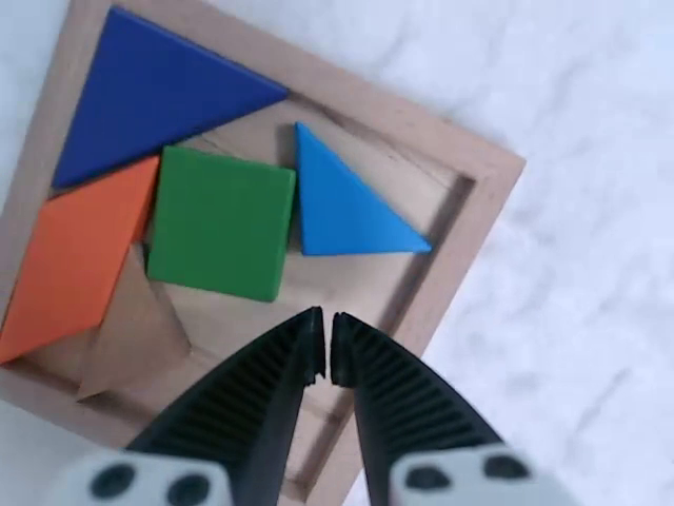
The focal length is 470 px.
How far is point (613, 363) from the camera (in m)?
0.138
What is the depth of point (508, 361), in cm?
13.9
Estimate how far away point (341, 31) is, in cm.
12.2
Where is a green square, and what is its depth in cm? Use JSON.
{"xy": [221, 221], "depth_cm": 12.5}
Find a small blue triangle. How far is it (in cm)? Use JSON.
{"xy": [343, 207], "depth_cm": 12.1}
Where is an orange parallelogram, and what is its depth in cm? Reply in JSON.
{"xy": [74, 258], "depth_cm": 13.1}
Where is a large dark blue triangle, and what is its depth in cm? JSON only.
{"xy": [159, 91], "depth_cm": 11.9}
